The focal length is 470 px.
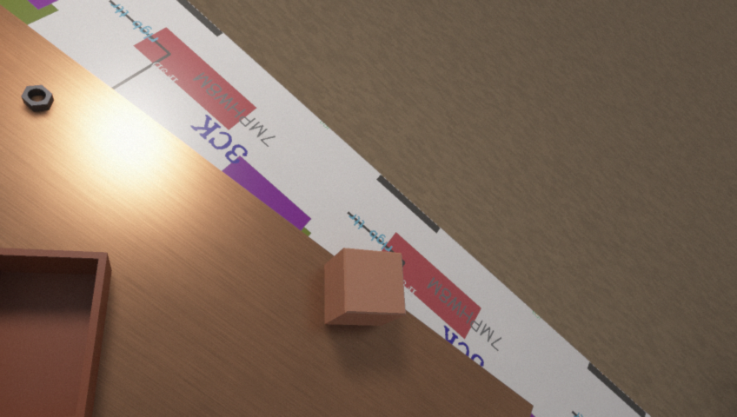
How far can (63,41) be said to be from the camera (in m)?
0.36

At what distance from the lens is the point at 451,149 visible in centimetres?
168.7

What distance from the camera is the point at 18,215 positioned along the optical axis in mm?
304

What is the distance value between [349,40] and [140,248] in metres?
1.51

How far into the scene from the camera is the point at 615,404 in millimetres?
435

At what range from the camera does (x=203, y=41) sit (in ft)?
1.35

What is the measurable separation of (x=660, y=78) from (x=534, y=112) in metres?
1.02

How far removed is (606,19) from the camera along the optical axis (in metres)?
2.48

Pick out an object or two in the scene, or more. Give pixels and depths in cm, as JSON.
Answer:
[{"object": "block", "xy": [363, 287], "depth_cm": 32.9}, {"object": "nut", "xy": [37, 91], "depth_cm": 33.4}, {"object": "tray", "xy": [51, 330], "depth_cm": 28.5}]

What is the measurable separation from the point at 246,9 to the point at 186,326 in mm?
1476

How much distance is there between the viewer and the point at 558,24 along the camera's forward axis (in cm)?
228.2

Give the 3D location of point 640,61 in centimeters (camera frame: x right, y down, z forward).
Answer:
(142.3, -76.9, 246.1)

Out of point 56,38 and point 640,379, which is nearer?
point 56,38

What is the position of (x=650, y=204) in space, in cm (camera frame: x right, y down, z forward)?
(121.1, -1.7, 202.3)

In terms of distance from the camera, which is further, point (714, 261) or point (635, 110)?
point (635, 110)

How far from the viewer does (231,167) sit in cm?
37.5

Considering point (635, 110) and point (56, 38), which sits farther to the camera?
point (635, 110)

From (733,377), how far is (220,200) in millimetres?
2196
